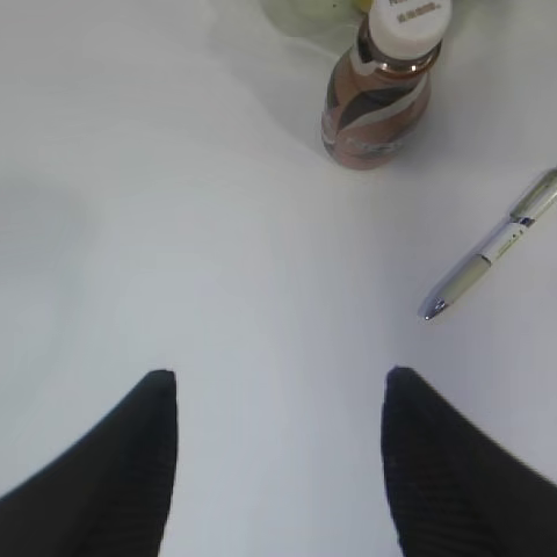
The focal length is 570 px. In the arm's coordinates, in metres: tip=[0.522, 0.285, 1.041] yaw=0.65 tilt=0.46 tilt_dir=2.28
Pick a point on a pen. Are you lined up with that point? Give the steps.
Pen: pixel (555, 182)
Spot straight below the gripper: (285, 344)
Gap right in the picture ≈ 0.177 m
Gap up in the picture ≈ 0.107 m
Picture right, in the arm's axes = (cos(yaw), sin(yaw)) = (cos(0.65), sin(0.65)) = (0.796, 0.605)
Picture up, in the arm's axes = (-sin(yaw), cos(yaw)) = (-0.605, 0.796)
Move = gap right * picture right + gap up * picture up = 0.177 * (0.796, 0.605) + 0.107 * (-0.605, 0.796) = (0.076, 0.192) m
Target = tip + move = (0.522, 0.285) + (0.076, 0.192) = (0.598, 0.477) m
Length of the move = sqrt(0.076^2 + 0.192^2) = 0.206 m
Lined up (within 0.02 m)? 0.206 >= 0.02, so no
